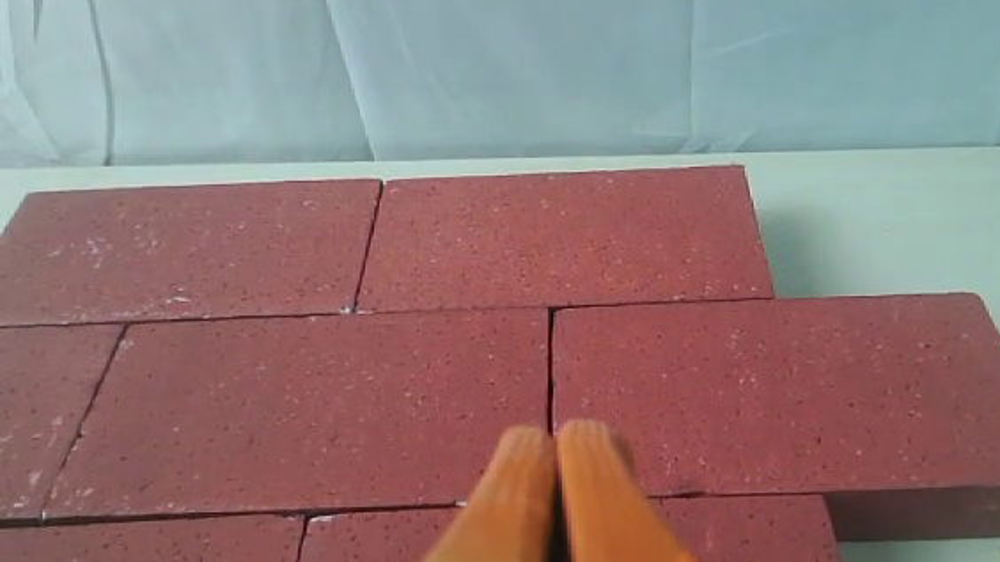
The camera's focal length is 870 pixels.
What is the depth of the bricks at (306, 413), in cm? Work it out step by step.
Physical size ≈ 23.7 cm
Edge pixels: (82, 423), (546, 404)
Apparent size = √((546 − 82)² + (423 − 404)²) = 464 px
Distance = focal length × physical size / apparent size = 870 × 23.7 / 464 = 44.4 cm
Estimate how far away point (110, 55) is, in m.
0.643
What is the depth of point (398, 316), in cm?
49.1
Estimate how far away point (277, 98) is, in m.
0.658
